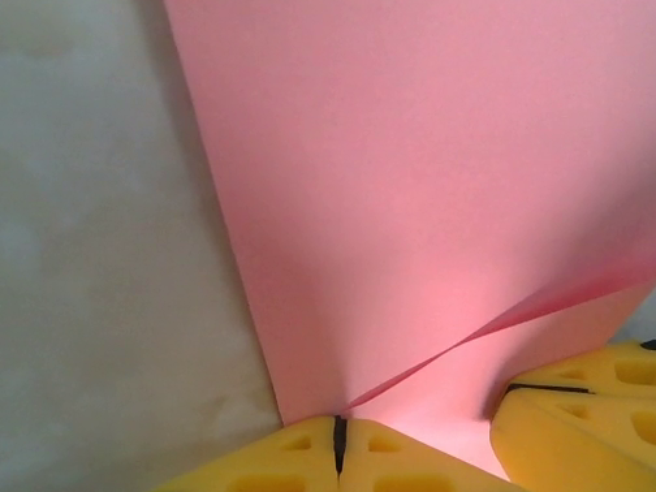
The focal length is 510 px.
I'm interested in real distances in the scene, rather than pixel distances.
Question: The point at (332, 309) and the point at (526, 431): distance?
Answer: ~2.1 in

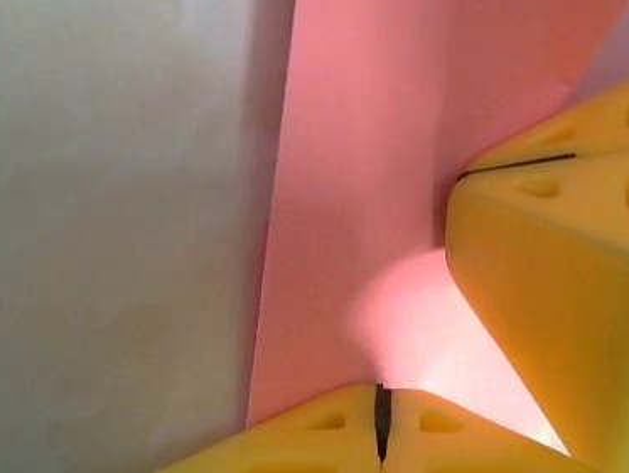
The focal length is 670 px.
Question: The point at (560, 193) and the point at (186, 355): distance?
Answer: ~1.8 in

